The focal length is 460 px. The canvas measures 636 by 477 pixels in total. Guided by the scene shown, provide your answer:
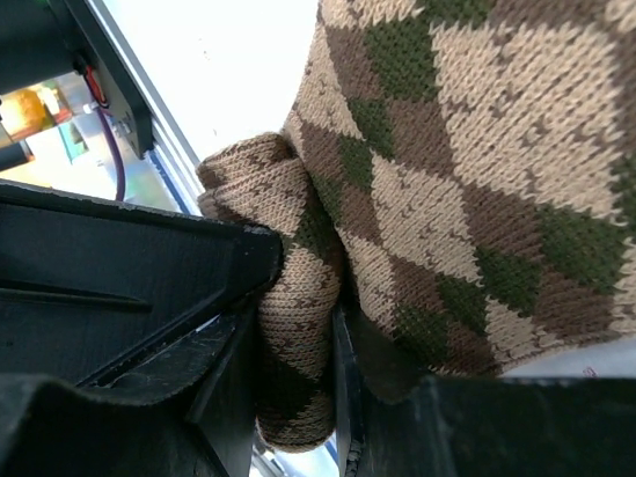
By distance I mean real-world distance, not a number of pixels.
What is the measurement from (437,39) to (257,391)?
99 millimetres

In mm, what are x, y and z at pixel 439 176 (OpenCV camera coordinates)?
(23, -12, 87)

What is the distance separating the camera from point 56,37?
0.28 meters

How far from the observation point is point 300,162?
0.12 m

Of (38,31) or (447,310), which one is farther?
(38,31)

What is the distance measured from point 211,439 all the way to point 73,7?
0.946 ft

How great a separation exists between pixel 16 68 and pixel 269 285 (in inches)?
10.48

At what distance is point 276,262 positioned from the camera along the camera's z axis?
0.12 meters

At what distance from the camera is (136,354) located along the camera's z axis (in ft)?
0.35

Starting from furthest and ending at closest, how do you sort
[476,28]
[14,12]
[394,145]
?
[14,12] → [394,145] → [476,28]

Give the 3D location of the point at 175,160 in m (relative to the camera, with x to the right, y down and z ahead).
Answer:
(-0.086, -0.047, 0.274)

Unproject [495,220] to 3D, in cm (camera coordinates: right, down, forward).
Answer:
(3.2, -0.3, 8.1)

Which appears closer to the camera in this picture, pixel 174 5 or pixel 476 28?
pixel 476 28

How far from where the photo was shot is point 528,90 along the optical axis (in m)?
0.07

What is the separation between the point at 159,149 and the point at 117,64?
5.7 centimetres

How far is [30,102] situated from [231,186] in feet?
2.23

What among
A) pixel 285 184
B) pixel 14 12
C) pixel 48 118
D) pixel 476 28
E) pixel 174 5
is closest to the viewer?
pixel 476 28

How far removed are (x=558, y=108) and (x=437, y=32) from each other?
0.88 inches

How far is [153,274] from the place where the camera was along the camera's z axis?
11.0 cm

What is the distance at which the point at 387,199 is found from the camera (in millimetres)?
104

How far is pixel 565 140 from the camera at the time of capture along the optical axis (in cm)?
6.4

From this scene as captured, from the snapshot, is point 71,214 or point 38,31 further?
point 38,31

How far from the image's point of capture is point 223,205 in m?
0.12
